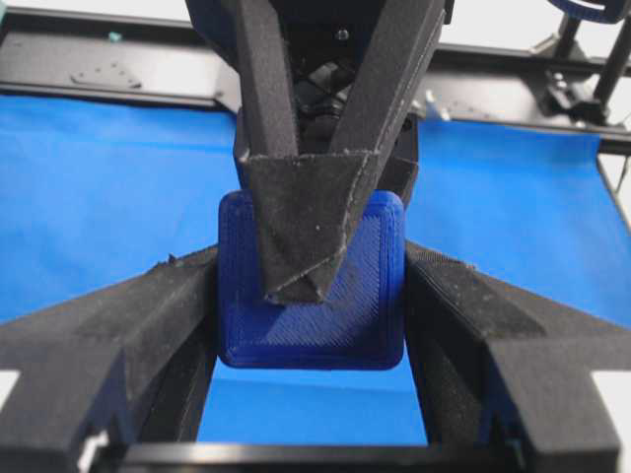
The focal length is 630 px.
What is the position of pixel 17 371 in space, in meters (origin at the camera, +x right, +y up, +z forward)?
(-0.041, -0.020, 0.090)

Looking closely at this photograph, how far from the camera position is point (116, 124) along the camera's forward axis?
0.639 m

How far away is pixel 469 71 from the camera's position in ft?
2.542

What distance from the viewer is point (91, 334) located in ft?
0.313

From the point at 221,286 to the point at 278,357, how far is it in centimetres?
2.4

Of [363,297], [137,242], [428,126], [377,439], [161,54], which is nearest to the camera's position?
[363,297]

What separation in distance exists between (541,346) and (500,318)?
0.011m

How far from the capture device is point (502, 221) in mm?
584

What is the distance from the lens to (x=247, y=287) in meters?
0.146

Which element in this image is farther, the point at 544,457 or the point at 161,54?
the point at 161,54

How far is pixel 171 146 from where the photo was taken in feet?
2.048

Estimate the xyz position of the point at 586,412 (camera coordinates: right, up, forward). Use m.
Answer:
(0.035, -0.023, 0.078)

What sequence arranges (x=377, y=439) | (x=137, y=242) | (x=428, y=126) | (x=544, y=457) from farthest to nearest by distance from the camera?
(x=428, y=126), (x=137, y=242), (x=377, y=439), (x=544, y=457)

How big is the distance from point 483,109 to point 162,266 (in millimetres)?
642

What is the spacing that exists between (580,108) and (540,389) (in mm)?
720

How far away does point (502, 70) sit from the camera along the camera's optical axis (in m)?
0.782

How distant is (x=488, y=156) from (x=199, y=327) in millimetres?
558

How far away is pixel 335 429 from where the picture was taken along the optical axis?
0.425 metres

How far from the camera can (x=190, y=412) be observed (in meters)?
0.128

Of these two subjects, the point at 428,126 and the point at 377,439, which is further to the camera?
the point at 428,126

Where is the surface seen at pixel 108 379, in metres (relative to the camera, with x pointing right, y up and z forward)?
(-0.027, -0.021, 0.088)

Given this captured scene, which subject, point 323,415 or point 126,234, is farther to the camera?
point 126,234

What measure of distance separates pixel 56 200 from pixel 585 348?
1.778ft
